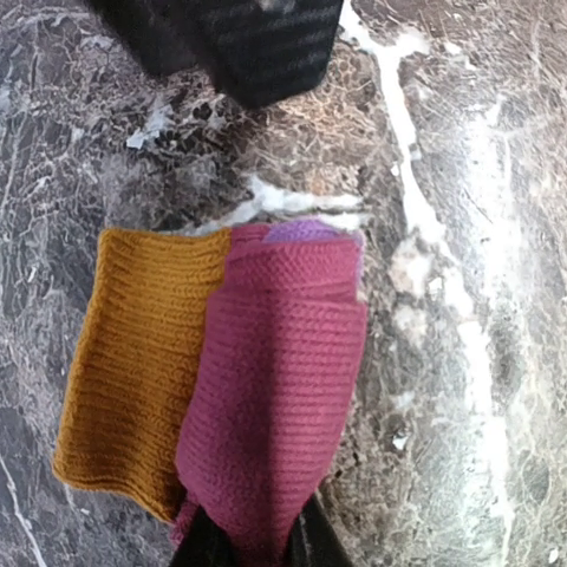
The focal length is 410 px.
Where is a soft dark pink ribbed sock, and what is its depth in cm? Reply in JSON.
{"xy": [285, 333], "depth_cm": 6.8}
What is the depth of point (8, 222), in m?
0.129
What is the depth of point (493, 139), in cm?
9.1
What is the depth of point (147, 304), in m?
0.102
